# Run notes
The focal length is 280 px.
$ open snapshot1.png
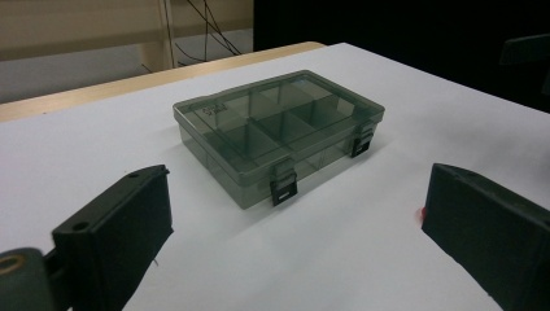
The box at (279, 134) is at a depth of 32 cm.
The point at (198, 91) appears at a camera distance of 42 cm.
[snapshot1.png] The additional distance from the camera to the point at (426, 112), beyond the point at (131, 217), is 36 cm.
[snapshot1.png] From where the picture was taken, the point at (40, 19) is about 125 cm away.
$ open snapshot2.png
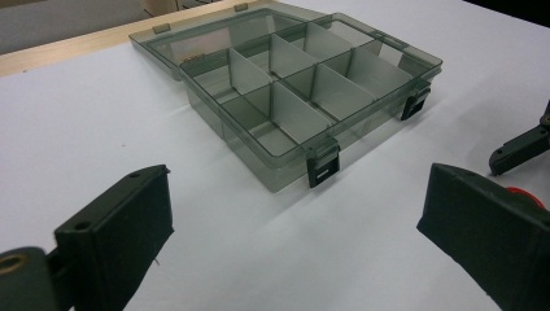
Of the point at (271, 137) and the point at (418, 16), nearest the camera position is the point at (271, 137).
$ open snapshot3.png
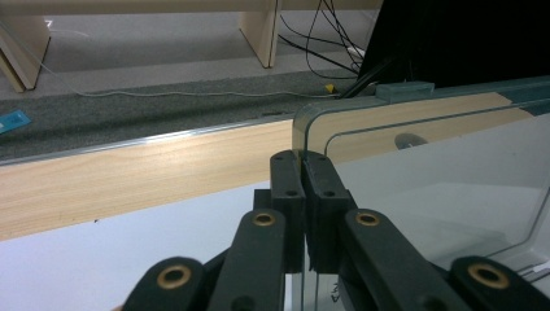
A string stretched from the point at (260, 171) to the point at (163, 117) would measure 113 cm.
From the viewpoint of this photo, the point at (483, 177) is 19 cm away.
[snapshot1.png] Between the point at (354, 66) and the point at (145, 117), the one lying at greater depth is the point at (354, 66).
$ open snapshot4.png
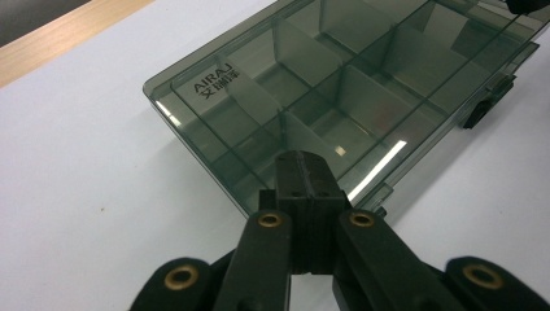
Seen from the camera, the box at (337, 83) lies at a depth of 17 cm.
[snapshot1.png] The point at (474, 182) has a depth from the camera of 8 cm.
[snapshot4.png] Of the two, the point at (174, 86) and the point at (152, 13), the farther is the point at (152, 13).
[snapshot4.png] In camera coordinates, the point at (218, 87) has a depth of 17 cm.
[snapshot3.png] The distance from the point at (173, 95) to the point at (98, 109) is 34 cm.
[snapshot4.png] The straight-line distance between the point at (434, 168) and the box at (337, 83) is 8 cm.
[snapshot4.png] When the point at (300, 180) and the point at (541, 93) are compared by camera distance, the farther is the point at (541, 93).
